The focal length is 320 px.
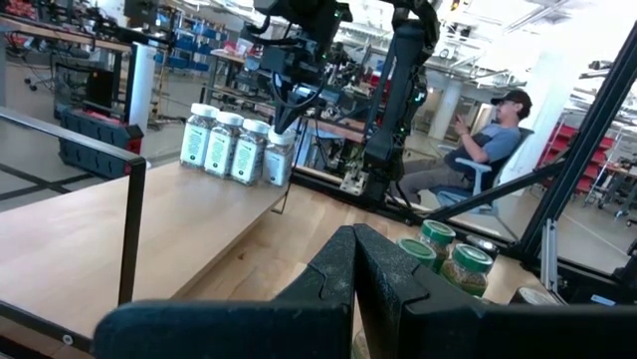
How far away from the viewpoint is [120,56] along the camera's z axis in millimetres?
3165

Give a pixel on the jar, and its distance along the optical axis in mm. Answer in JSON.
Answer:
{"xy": [277, 161], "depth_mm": 559}

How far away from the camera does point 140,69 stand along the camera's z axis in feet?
9.046

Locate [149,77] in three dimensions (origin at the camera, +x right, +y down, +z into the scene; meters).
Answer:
(-1.519, -0.928, 2.843)

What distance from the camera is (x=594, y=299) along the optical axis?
2.339 feet

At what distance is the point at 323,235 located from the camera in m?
0.568

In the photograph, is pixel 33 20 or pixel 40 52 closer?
pixel 33 20

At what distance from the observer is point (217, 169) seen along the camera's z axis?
552 mm

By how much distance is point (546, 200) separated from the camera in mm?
688

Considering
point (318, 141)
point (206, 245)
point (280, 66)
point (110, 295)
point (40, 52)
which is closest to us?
point (110, 295)

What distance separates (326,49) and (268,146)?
0.617 ft

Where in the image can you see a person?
[493, 141]

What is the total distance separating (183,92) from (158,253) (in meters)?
4.387

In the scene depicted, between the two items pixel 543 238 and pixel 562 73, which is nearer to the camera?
pixel 543 238

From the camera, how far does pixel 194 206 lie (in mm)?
433

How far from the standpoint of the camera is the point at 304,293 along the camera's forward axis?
6.1cm

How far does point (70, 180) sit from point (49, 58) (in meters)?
1.924

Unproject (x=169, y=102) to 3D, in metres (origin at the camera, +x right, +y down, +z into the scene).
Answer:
(-1.910, -1.006, 4.056)

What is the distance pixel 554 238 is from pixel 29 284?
833mm
